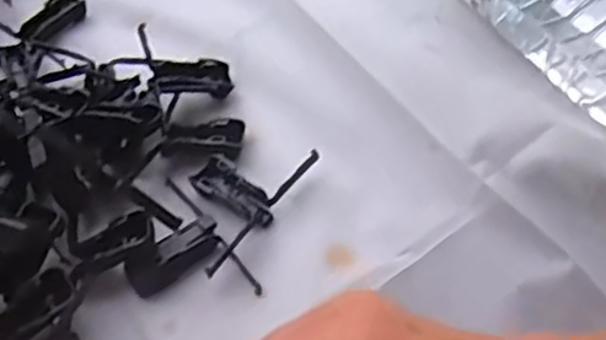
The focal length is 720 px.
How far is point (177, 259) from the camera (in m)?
0.353
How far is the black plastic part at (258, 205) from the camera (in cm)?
38.0
